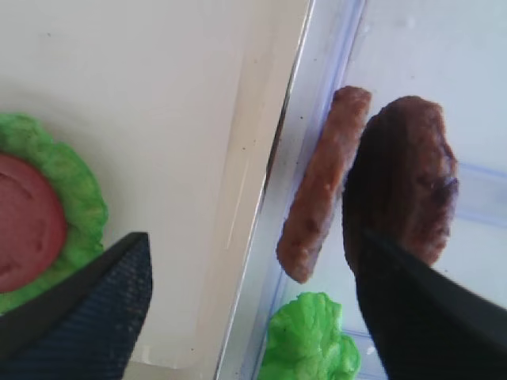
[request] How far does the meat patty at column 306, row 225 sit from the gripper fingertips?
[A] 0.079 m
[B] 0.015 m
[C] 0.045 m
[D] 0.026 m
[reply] [D]
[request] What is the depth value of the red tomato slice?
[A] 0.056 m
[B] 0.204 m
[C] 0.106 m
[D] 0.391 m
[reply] [B]
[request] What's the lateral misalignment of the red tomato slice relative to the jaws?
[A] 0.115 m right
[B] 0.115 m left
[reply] [B]
